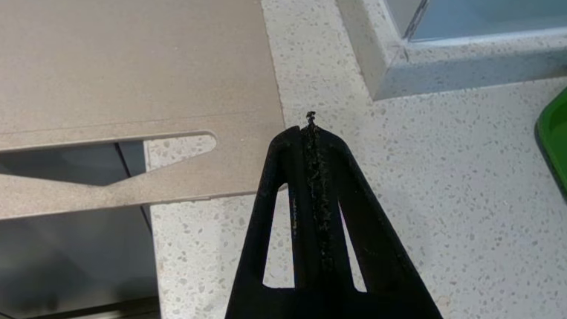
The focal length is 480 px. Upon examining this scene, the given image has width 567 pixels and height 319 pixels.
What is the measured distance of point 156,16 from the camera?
0.372 meters

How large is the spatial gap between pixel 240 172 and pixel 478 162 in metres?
0.173

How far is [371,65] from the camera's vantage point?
0.357m

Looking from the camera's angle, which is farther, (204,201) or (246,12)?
(246,12)

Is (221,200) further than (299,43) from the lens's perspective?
No

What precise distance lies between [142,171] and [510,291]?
260 mm

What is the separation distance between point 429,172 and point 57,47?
289 mm

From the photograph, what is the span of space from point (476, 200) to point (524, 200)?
35mm

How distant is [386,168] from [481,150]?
77mm

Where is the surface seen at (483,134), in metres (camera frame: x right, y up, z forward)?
(0.149, 0.018, 0.364)

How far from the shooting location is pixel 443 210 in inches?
13.06

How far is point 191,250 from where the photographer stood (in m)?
0.298

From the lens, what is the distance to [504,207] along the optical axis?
0.338 meters

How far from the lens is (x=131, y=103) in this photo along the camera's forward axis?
1.102 ft

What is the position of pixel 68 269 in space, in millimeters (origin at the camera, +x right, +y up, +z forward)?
(-335, -171, 722)

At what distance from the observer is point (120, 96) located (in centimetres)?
33.8

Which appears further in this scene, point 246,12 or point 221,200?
point 246,12

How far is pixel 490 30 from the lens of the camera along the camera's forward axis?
0.345m

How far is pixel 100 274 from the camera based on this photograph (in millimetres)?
786

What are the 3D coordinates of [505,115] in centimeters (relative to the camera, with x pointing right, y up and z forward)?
(17.1, 3.4, 37.5)

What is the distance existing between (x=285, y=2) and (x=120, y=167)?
19.1cm
